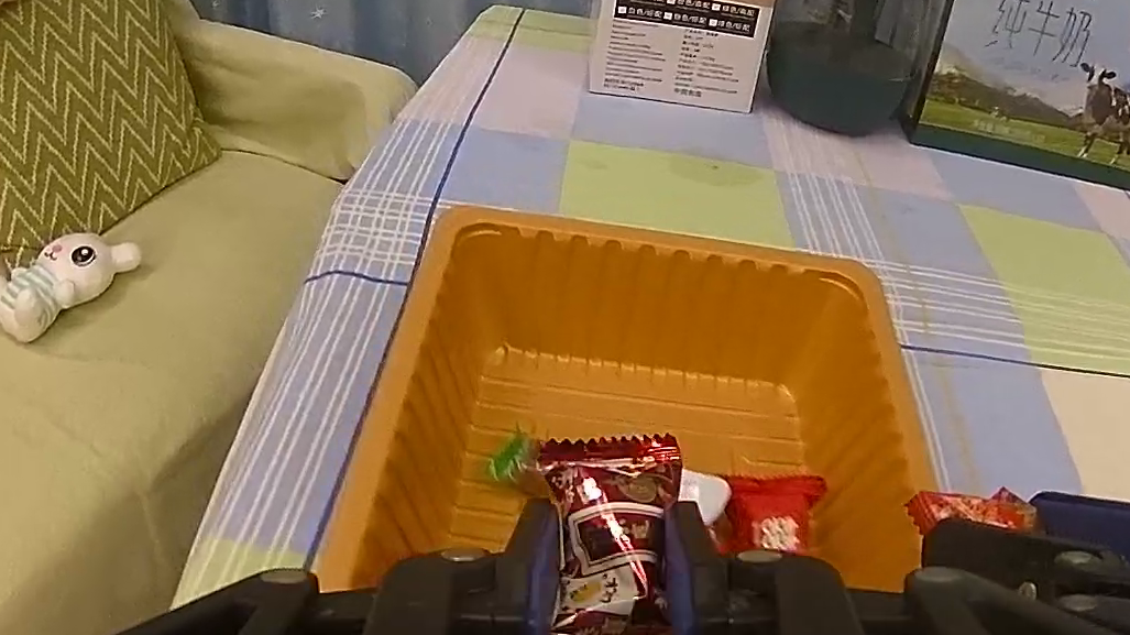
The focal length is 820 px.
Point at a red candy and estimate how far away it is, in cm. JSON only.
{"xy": [776, 515], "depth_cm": 31.7}
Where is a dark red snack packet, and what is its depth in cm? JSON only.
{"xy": [611, 526], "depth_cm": 15.3}
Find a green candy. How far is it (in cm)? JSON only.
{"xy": [512, 455], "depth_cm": 34.4}
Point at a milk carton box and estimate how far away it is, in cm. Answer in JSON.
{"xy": [1067, 47], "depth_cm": 59.1}
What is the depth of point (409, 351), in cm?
31.1
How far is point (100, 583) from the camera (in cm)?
67.0
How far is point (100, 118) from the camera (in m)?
0.896
